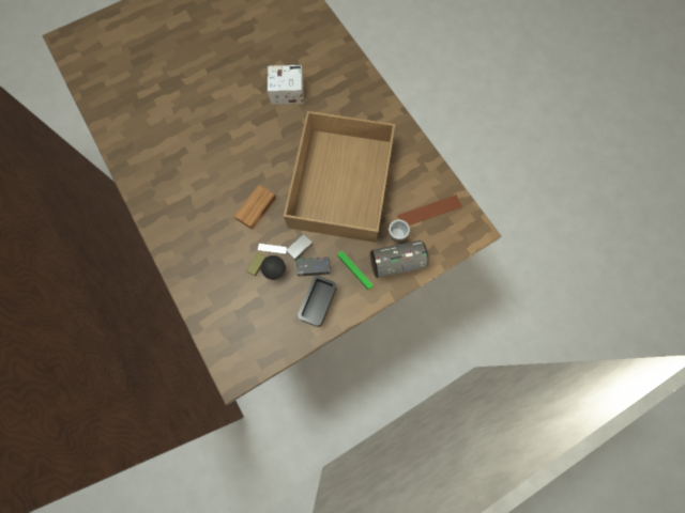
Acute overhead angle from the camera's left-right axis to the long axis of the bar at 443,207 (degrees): 20
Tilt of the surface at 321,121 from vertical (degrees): 0
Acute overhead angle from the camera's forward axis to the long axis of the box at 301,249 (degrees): 45
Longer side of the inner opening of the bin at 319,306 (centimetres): 9.1
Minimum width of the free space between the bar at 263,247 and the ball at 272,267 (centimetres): 2.0
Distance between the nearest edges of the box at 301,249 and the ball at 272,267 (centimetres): 2.1
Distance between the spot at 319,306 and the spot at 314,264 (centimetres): 9.6
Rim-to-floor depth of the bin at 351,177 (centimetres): 7.3
